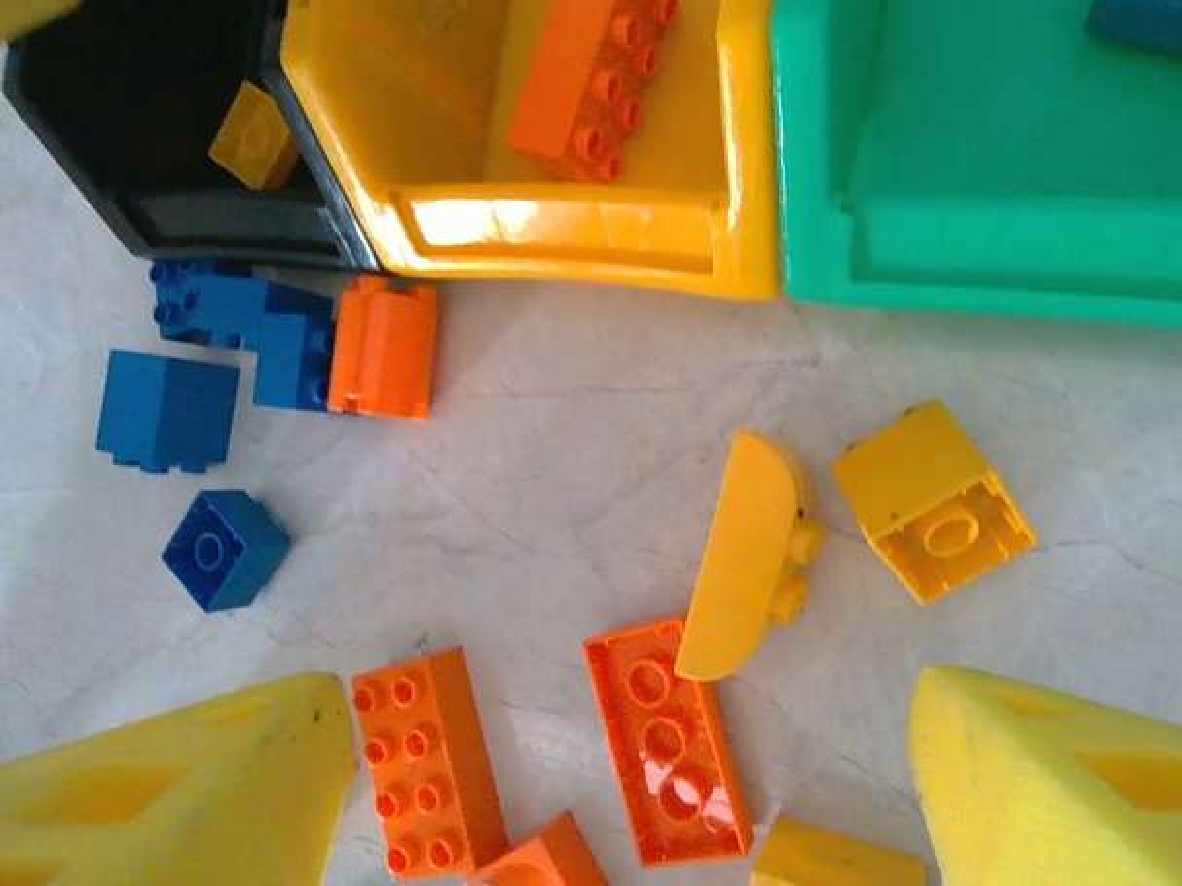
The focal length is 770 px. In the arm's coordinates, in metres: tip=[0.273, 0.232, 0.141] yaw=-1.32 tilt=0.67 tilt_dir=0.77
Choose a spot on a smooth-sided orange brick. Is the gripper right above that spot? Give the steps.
Smooth-sided orange brick: pixel (439, 809)
Spot straight below the gripper: (775, 609)
Gap right in the picture ≈ -0.104 m
Gap up in the picture ≈ -0.064 m
Picture right, in the arm's axes = (cos(yaw), sin(yaw)) = (cos(-1.32), sin(-1.32)) = (0.248, -0.969)
Picture up, in the arm's axes = (-sin(yaw), cos(yaw)) = (0.969, 0.248)
Move = gap right × picture right + gap up × picture up = -0.104 × (0.248, -0.969) + (-0.064) × (0.969, 0.248) = (-0.088, 0.085) m
Target = tip + move = (0.273, 0.232) + (-0.088, 0.085) = (0.185, 0.317) m
Length of the move = √((-0.088)² + 0.085²) = 0.122 m
Lined up (within 0.02 m)? 0.122 ≥ 0.02, so no
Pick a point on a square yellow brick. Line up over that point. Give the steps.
Square yellow brick: pixel (931, 507)
Spot straight below the gripper: (775, 609)
Gap right in the picture ≈ 0.036 m
Gap up in the picture ≈ 0.024 m
Picture right, in the arm's axes = (cos(yaw), sin(yaw)) = (cos(-1.32), sin(-1.32)) = (0.248, -0.969)
Picture up, in the arm's axes = (-sin(yaw), cos(yaw)) = (0.969, 0.248)
Move = gap right × picture right + gap up × picture up = 0.036 × (0.248, -0.969) + 0.024 × (0.969, 0.248) = (0.032, -0.029) m
Target = tip + move = (0.273, 0.232) + (0.032, -0.029) = (0.305, 0.203) m
Length of the move = √(0.032² + (-0.029)²) = 0.043 m
Already lined up (within 0.02 m)? 0.043 ≥ 0.02, so no
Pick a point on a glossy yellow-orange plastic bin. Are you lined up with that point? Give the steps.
Glossy yellow-orange plastic bin: pixel (409, 47)
Spot straight below the gripper: (775, 609)
Gap right in the picture ≈ -0.092 m
Gap up in the picture ≈ 0.154 m
Picture right, in the arm's axes = (cos(yaw), sin(yaw)) = (cos(-1.32), sin(-1.32)) = (0.248, -0.969)
Picture up, in the arm's axes = (-sin(yaw), cos(yaw)) = (0.969, 0.248)
Move = gap right × picture right + gap up × picture up = -0.092 × (0.248, -0.969) + 0.154 × (0.969, 0.248) = (0.126, 0.127) m
Target = tip + move = (0.273, 0.232) + (0.126, 0.127) = (0.399, 0.359) m
Length of the move = √(0.126² + 0.127²) = 0.179 m
Lined up (within 0.02 m)? 0.179 ≥ 0.02, so no
